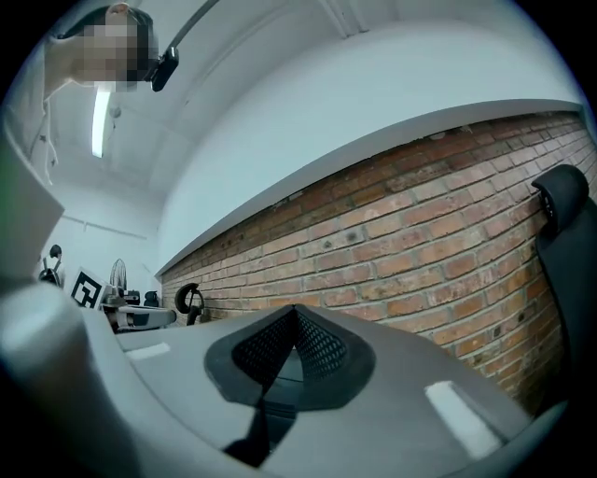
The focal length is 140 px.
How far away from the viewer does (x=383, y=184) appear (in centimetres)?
40.0

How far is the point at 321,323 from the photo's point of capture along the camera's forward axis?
0.255ft

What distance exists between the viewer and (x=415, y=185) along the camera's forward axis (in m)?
0.345

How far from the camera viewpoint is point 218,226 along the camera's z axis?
680mm

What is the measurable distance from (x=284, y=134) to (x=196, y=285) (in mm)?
898

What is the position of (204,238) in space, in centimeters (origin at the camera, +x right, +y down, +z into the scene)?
(-57.7, 0.7, 79.0)

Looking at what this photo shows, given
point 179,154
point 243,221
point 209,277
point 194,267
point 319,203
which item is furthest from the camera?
point 179,154

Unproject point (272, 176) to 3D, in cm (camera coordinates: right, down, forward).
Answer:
(-8.6, -21.5, 47.4)

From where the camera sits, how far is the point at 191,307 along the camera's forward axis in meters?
0.609

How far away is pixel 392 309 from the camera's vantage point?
32.4 cm

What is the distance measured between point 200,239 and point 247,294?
0.480 meters

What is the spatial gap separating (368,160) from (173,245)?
1546 mm

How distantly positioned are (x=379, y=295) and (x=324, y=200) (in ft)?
1.200

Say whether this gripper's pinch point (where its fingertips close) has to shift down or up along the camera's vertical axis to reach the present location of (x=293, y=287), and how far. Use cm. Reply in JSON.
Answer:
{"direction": "down", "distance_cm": 13.1}

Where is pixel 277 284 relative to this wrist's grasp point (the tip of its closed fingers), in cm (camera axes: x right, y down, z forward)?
(-7.1, 13.5, 43.9)

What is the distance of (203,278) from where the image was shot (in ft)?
2.943

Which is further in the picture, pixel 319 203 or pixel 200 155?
pixel 200 155

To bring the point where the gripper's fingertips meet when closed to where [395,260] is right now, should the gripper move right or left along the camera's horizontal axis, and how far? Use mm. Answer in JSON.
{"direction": "right", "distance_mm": 284}

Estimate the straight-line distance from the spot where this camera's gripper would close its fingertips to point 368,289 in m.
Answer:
0.356

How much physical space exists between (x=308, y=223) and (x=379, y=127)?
15.23 inches

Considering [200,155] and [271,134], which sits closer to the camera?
[271,134]

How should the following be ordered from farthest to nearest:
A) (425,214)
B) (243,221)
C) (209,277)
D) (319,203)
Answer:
(209,277) > (243,221) > (319,203) > (425,214)

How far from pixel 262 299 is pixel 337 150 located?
0.620m

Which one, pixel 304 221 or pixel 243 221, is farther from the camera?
pixel 243 221

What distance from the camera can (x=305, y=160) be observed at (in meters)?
0.410

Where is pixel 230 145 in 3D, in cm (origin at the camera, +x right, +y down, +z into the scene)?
(-42.1, -58.7, 75.6)

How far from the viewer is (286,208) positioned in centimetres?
59.5
